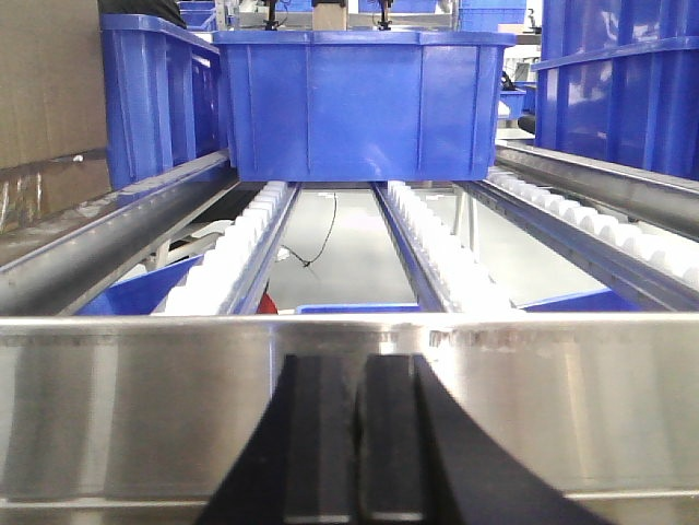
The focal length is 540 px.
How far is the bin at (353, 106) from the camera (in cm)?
66.6
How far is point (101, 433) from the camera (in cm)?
19.5
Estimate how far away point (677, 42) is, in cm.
60.5
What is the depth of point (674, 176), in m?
0.604
